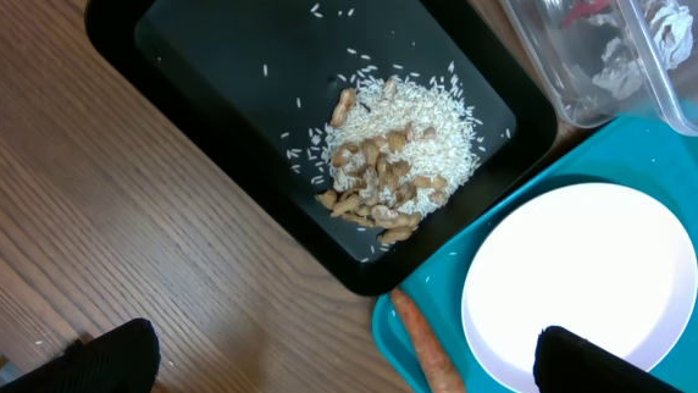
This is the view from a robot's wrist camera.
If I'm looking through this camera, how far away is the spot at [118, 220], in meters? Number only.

0.307

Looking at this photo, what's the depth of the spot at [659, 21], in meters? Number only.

0.242

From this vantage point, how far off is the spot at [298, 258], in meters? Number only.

0.319

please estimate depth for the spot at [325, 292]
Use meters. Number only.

0.327

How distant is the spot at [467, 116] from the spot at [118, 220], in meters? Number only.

0.279

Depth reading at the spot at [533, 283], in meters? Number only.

0.324

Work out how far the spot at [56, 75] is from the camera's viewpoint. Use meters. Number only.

0.283

